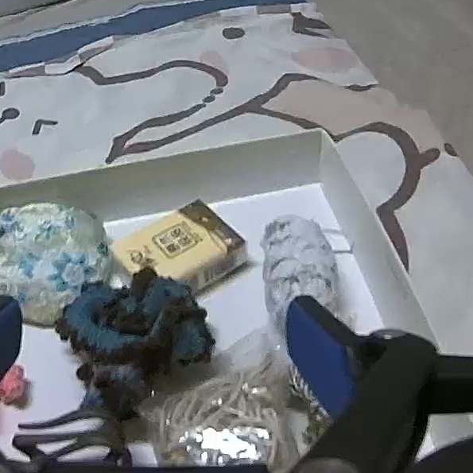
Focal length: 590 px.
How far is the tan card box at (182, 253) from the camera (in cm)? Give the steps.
Actual size: about 5.8 cm
Edges: (163, 215), (201, 292)
Size in the image = sqrt((201 - 163)^2 + (292 - 215)^2) = 86 px
Distance = focal length * actual size / size in the image = 590 * 5.8 / 86 = 39.8 cm
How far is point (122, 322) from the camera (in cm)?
29.7
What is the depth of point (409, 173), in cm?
40.6
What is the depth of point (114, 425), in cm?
27.0
